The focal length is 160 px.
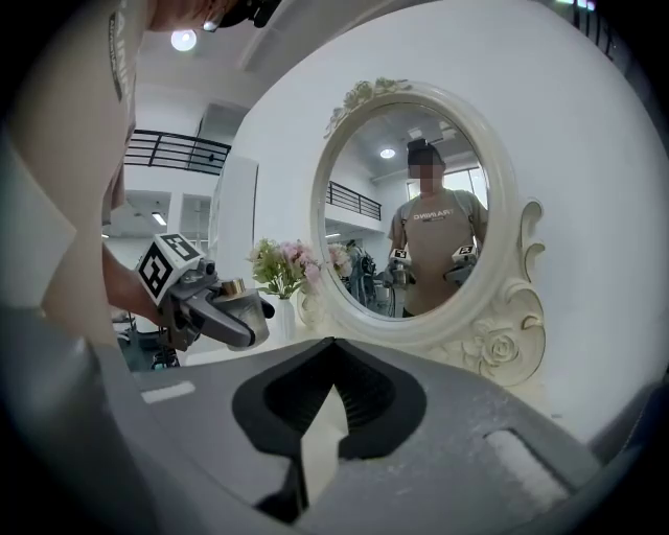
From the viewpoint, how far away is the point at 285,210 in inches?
27.54

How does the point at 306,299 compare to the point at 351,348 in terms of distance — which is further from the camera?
the point at 306,299

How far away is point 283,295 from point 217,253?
2.471 feet

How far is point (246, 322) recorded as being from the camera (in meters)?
0.190

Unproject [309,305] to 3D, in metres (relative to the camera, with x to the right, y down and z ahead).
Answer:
(-0.081, 0.135, 0.508)

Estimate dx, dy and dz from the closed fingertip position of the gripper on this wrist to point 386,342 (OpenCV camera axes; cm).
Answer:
(12.0, 11.7, 21.2)

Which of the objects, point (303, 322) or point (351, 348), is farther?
point (303, 322)

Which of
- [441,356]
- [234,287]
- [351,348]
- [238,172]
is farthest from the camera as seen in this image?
[238,172]

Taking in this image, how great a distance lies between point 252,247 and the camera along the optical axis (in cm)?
106.8

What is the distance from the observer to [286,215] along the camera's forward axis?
69.1 centimetres

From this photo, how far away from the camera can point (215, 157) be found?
7.885 ft

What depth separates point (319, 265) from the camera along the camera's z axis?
0.446m

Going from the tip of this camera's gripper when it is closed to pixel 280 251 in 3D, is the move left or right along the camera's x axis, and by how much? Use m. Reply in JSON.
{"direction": "left", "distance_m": 0.145}

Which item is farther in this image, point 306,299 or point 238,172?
point 238,172

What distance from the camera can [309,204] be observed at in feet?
1.614

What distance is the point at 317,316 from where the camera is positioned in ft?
1.627

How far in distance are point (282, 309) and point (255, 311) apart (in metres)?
0.263

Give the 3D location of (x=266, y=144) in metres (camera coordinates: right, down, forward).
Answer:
(-0.511, -0.895, 0.961)

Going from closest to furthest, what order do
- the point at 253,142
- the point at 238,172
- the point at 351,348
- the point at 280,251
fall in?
the point at 351,348
the point at 280,251
the point at 238,172
the point at 253,142

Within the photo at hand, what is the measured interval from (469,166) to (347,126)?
14.33 inches

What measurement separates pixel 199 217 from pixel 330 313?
4361mm

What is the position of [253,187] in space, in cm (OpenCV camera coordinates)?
(-61.0, -58.1, 104.9)

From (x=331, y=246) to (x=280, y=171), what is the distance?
1.945ft

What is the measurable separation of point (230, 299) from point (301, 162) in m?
0.644

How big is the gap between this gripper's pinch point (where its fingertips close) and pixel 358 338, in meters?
0.310

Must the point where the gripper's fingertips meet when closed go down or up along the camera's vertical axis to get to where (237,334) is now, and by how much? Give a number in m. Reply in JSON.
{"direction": "down", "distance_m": 0.032}

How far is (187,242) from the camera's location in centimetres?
19.9
